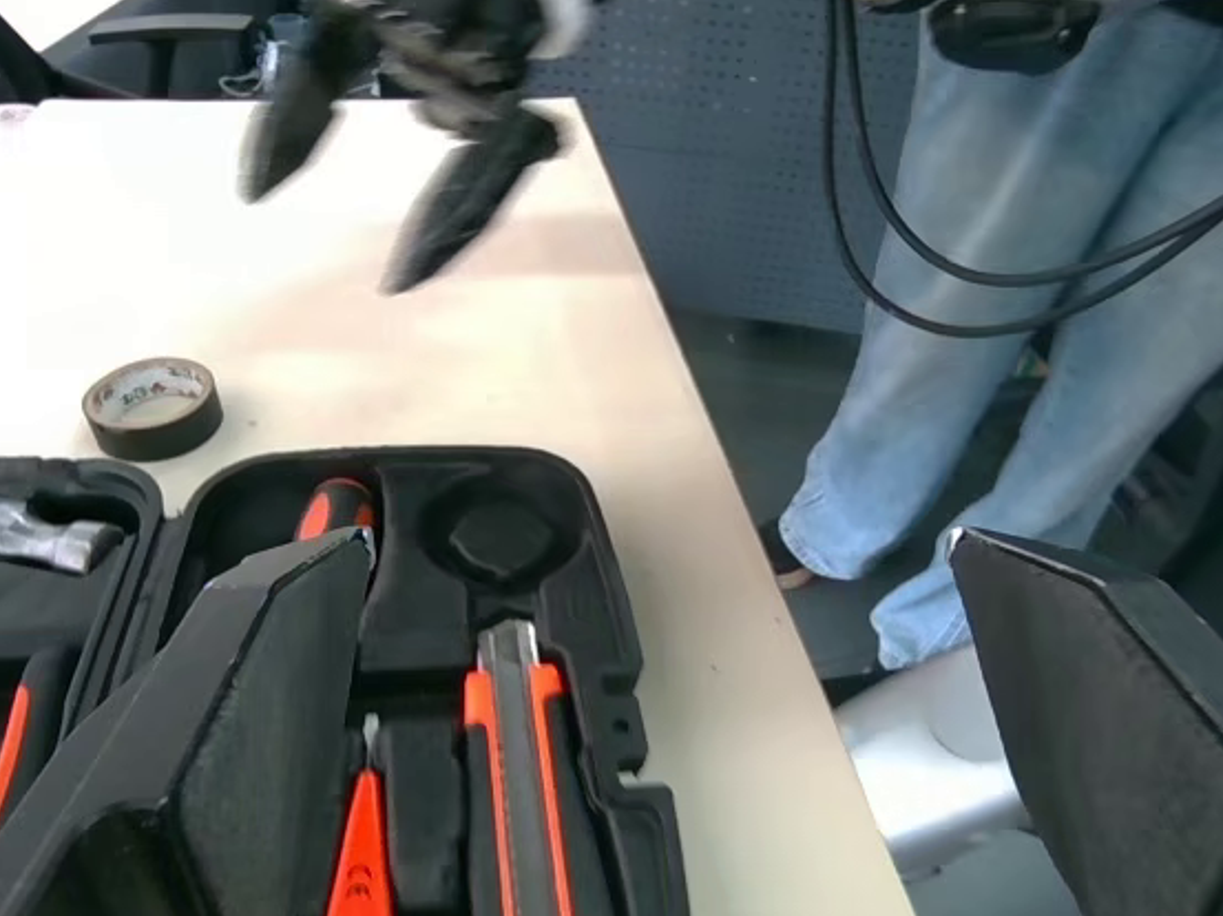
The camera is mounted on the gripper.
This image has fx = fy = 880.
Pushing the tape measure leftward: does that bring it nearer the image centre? No.
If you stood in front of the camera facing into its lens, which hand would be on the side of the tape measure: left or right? Right.
